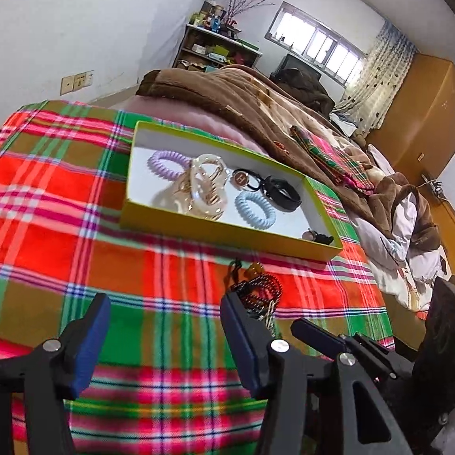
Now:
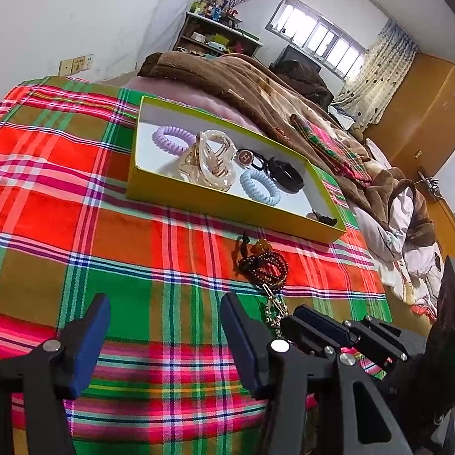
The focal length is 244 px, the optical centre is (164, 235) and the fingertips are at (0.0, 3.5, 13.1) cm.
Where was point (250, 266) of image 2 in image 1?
[241, 292]
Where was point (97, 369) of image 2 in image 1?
[91, 390]
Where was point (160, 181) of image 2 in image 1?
[152, 212]
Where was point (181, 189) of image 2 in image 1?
[173, 220]
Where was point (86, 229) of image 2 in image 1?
[82, 260]
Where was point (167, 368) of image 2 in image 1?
[157, 390]
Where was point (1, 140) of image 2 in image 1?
[1, 170]
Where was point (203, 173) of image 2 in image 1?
[195, 202]
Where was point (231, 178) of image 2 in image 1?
[223, 205]
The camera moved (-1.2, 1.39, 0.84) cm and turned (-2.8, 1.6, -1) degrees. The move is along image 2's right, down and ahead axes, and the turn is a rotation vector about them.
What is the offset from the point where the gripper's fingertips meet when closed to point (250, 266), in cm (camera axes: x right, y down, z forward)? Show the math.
Match in image 1: (241, 292)
Lens distortion: small
Without the rotation = (241, 292) rotated by (2.8, -1.6, 1) degrees = (232, 280)
Shift in x = 232 - 250 = -18 px
Pixels from centre = 232 - 164 = 68 px
Depth = (focal length * move right - pixels from centre * move ahead) / shift = (244 * (-1.2) - 68 * 0.84) / (-18) = (-292.8 - 57.12) / (-18) = -349.92 / (-18) = 19.4 cm
Right of the camera: about 7.2 cm
Down from the camera: about 2.6 cm
From the fingertips = (right, down, depth) - fingertips = (7.2, 2.6, 19.4) - (0.0, 3.5, 13.1) = (7.2, -0.9, 6.3) cm
Would closing now pinch that exact spot? no
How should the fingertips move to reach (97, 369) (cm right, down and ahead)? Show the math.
Match in image 1: (91, 390)
Lens distortion: too large to triangulate
Depth: about 12.2 cm
Right of the camera: about -3.9 cm
Down from the camera: about 7.7 cm
From the fingertips = (right, down, depth) - fingertips = (-3.9, 7.7, 12.2) - (0.0, 3.5, 13.1) = (-3.9, 4.2, -0.9) cm
Would closing now pinch that exact spot? no
